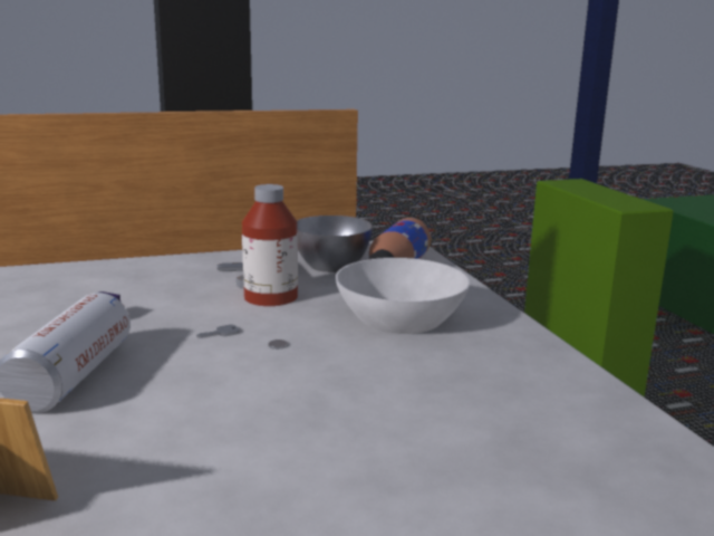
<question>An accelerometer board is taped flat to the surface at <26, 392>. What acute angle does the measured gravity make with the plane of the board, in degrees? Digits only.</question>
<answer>0</answer>
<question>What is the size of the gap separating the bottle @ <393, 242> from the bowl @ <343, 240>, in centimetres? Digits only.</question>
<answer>0.7</answer>
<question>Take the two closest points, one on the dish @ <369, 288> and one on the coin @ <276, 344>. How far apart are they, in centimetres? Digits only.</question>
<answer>7.4</answer>
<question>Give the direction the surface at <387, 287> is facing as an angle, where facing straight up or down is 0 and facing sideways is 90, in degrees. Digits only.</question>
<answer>54</answer>
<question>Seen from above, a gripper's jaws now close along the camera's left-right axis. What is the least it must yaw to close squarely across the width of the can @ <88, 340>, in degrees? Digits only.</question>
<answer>7</answer>
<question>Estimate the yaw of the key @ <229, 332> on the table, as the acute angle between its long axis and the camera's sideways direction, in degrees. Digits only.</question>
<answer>30</answer>
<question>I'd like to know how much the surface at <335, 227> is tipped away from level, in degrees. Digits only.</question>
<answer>78</answer>
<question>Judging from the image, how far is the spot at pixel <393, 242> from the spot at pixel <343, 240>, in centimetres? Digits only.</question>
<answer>5.9</answer>
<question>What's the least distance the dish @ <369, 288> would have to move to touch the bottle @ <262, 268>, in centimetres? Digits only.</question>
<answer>5.3</answer>
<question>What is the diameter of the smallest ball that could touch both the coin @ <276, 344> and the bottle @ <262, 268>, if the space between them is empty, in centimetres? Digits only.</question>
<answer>9.2</answer>
